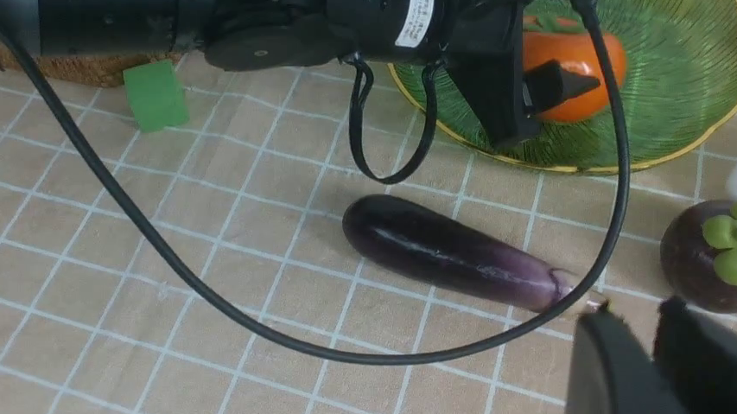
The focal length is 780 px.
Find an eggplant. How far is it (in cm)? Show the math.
Pixel: (416, 242)
Edge pixels: (444, 288), (469, 227)
Span in pixels = √((469 − 444)² + (288 − 227)²) = 66 px
Actual span ≈ 3.9 cm
Depth = focal length × actual span ÷ span in pixels = 780 × 3.9 ÷ 66 = 46.1 cm
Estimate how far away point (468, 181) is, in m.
0.532
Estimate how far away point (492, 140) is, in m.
0.426
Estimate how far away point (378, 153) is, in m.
0.551
